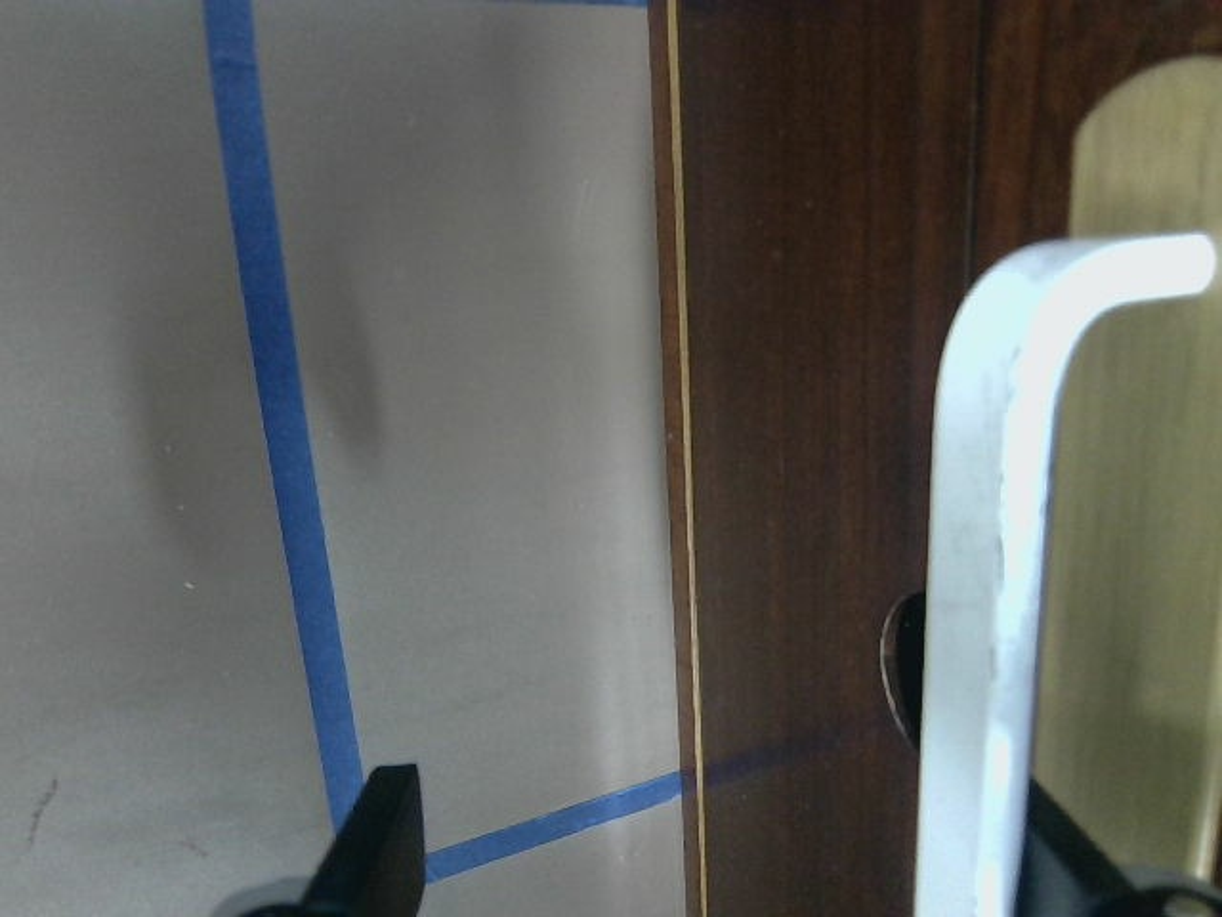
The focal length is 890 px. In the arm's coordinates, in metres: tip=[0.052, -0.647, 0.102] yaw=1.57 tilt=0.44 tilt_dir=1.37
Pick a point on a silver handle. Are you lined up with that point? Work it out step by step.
Silver handle: pixel (993, 575)
Going straight down, the gripper lands at: (508, 599)
Offset right in the picture ≈ 0.016 m
Offset up in the picture ≈ 0.051 m
Picture right, in the arm's axes = (cos(yaw), sin(yaw)) = (cos(1.57), sin(1.57)) = (0.001, 1.000)
Picture up, in the arm's axes = (-sin(yaw), cos(yaw)) = (-1.000, 0.001)
Move = offset right * picture right + offset up * picture up = 0.016 * (0.001, 1.000) + 0.051 * (-1.000, 0.001) = (-0.051, 0.016) m
Goal = tip + move = (0.052, -0.647) + (-0.051, 0.016) = (0.001, -0.631) m
Distance to move = sqrt((-0.051)^2 + 0.016^2) = 0.053 m
Lined up (within 0.02 m)? 0.053 >= 0.02, so no
